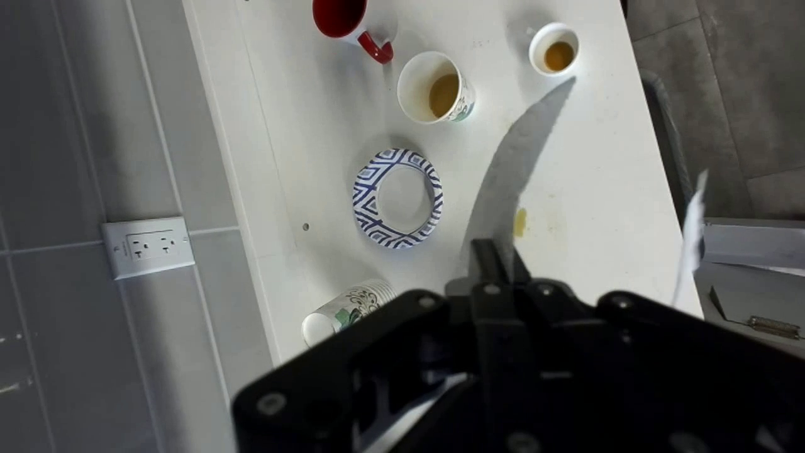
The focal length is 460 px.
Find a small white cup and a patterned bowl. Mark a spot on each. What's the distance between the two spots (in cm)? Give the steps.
Small white cup: at (555, 33), depth ≈ 58.3 cm
Patterned bowl: at (398, 199), depth ≈ 72.4 cm
Difference in the image plane ≈ 28.3 cm
Depth difference = 72.4 - 58.3 = 14.1 cm
Total distance = sqrt(difference in the image plane^2 + depth difference^2) = sqrt(28.3^2 + 14.1^2) = 31.6 cm
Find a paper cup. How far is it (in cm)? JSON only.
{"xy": [431, 65], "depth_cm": 59.5}
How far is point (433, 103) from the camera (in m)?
0.661
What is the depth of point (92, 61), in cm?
58.7
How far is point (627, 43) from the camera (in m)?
0.573
